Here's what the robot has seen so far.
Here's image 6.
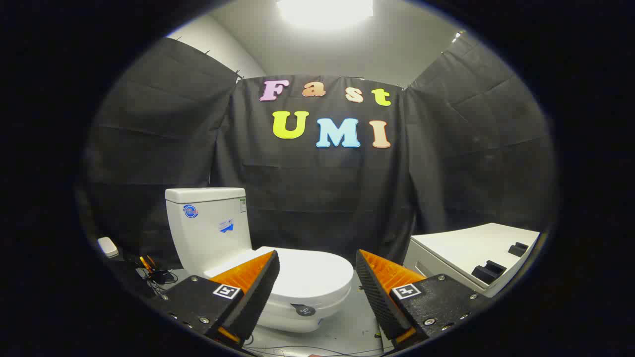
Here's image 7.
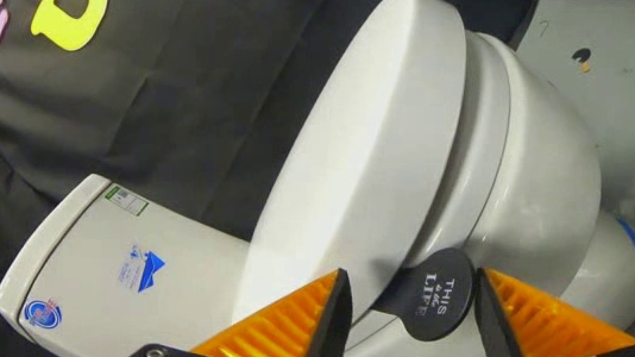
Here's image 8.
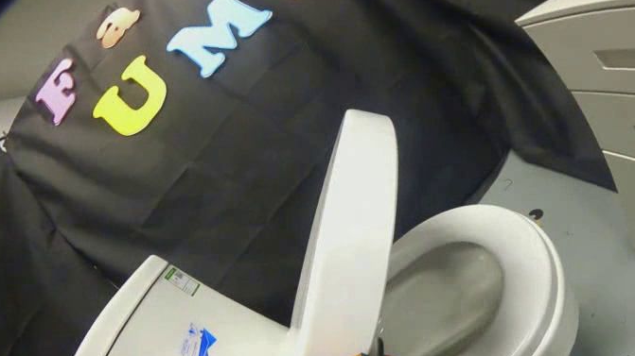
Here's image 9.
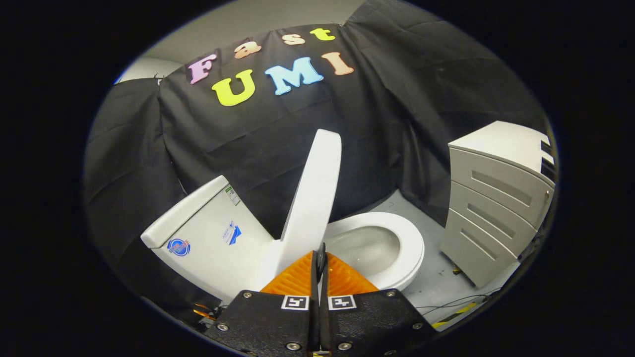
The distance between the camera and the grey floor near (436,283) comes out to 457 mm.
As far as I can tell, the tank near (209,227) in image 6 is 437 mm from the camera.
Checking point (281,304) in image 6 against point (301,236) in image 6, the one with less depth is point (281,304) in image 6.
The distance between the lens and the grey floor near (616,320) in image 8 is 338 mm.
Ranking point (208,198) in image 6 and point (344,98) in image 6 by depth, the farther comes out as point (344,98) in image 6.
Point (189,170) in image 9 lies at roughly 798 mm from the camera.
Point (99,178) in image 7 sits 562 mm from the camera.
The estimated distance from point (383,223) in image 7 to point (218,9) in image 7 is 968 mm.
